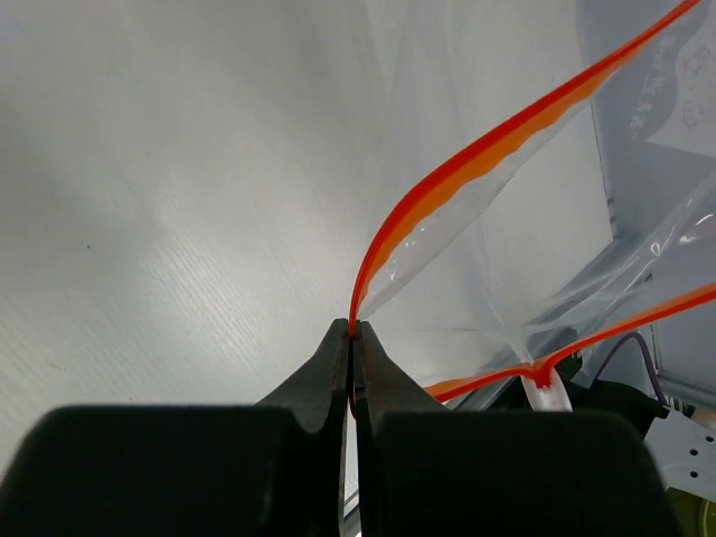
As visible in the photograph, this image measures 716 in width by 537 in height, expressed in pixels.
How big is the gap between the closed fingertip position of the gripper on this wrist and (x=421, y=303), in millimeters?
271

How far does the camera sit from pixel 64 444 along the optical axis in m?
0.031

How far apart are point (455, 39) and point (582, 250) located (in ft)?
1.048

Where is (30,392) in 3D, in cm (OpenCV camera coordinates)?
(-19.9, 7.2, 26.1)

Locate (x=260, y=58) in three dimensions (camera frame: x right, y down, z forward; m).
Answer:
(-0.069, -0.148, 0.300)

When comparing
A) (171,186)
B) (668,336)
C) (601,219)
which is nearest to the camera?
(171,186)

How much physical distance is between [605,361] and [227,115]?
0.538 metres

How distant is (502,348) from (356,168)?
0.912 ft

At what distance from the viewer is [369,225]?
1.225 feet

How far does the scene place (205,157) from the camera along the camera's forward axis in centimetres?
29.2

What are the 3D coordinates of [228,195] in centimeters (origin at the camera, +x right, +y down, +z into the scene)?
(-9.2, -5.4, 30.4)

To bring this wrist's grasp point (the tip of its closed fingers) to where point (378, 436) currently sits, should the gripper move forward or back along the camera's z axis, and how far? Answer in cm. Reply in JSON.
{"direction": "back", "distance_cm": 10.9}

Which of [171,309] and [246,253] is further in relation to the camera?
[246,253]

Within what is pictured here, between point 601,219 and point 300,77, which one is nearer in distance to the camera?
point 300,77

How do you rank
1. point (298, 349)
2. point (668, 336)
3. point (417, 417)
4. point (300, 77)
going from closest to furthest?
point (417, 417) → point (300, 77) → point (298, 349) → point (668, 336)

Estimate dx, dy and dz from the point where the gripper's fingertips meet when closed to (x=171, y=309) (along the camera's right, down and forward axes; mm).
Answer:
(-127, 6, 148)

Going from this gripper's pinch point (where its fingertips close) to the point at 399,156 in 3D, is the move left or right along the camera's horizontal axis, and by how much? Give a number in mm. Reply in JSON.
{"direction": "right", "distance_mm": 37}

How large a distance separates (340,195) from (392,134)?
2.81 inches

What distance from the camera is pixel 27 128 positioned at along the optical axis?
238 mm

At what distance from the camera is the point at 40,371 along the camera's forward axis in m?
0.262

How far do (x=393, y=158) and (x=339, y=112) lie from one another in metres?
0.062

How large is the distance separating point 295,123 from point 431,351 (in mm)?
254

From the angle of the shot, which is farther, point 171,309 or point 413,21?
point 413,21

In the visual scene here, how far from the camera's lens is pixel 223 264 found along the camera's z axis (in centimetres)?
31.1

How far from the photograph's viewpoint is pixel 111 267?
0.273 metres

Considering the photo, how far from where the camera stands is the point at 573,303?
55.3cm

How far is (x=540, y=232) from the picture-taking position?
0.505 metres
